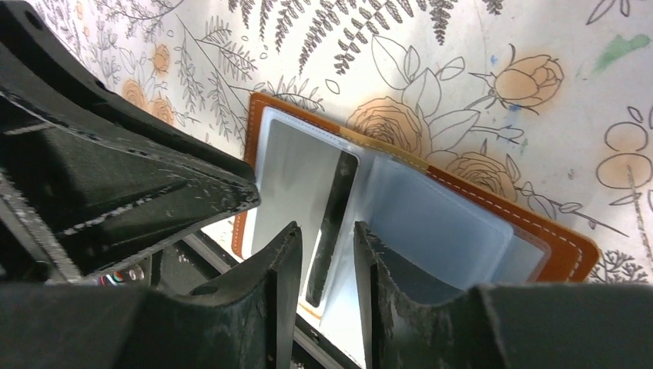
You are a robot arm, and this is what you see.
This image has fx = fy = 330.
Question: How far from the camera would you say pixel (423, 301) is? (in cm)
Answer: It's 6.5 cm away.

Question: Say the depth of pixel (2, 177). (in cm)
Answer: Somewhere near 10.7 cm.

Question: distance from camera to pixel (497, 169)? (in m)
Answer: It's about 0.118 m away.

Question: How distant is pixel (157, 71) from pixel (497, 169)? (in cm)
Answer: 22.5 cm

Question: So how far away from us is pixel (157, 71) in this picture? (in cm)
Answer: 23.1 cm or so.

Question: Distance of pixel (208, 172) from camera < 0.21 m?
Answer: yes

